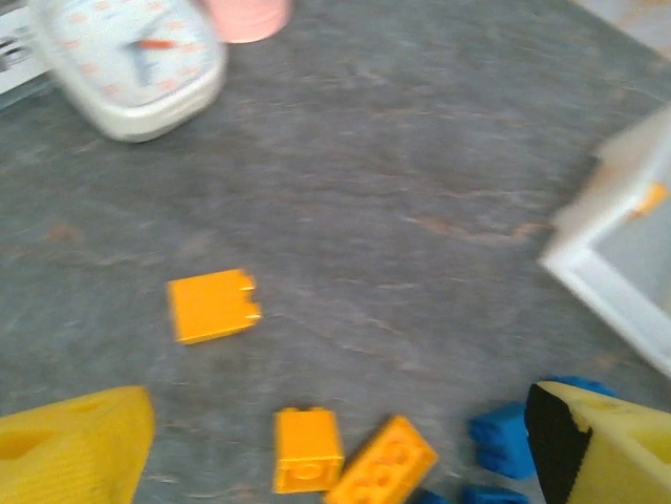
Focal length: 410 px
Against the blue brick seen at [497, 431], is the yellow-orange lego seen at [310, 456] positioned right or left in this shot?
left
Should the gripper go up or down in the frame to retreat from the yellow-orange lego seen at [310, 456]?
up
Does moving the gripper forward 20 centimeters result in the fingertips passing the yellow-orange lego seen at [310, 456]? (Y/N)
Y
